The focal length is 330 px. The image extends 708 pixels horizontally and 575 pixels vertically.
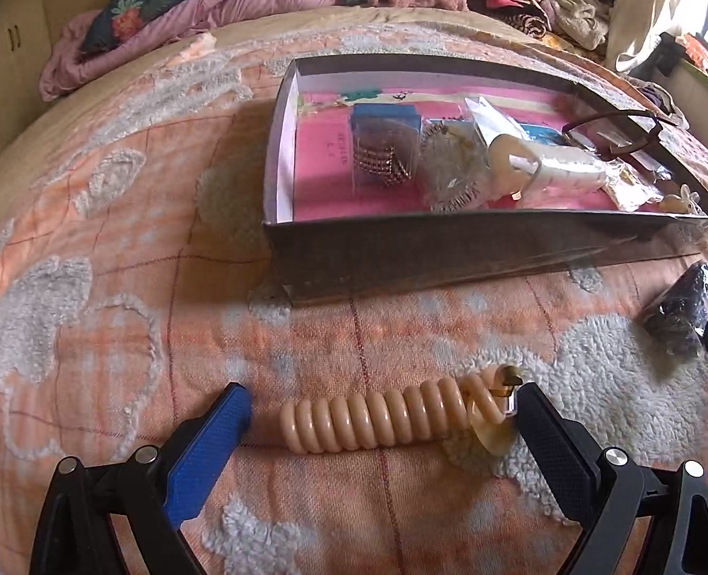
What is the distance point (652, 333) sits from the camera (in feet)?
0.369

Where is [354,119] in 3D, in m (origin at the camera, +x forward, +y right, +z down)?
(0.127, -0.001, -0.072)

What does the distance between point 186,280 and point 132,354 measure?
0.040 metres

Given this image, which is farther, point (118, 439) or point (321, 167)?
point (321, 167)

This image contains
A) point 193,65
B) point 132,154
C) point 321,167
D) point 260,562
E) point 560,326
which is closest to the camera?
point 260,562

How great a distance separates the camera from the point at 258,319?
0.387 ft

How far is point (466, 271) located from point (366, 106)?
0.085 m

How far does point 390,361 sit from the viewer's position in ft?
0.358

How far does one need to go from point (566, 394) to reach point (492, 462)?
41 mm

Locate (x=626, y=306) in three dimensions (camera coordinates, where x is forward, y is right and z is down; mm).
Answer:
(122, 137, 8)

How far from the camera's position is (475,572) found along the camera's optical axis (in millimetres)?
68

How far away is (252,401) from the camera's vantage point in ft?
0.333

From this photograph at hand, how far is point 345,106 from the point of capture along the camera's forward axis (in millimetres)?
231

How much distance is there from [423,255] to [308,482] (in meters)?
0.084

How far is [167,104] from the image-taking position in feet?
0.947

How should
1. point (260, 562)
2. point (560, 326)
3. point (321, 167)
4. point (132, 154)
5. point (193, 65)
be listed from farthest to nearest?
1. point (193, 65)
2. point (132, 154)
3. point (321, 167)
4. point (560, 326)
5. point (260, 562)

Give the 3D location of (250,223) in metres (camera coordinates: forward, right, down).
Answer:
(0.151, -0.051, -0.031)

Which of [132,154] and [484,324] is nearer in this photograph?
[484,324]

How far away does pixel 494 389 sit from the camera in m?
0.085

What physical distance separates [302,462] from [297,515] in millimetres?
18

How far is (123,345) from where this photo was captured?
11.1cm

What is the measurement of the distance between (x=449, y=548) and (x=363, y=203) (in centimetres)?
14.8

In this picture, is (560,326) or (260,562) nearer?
(260,562)
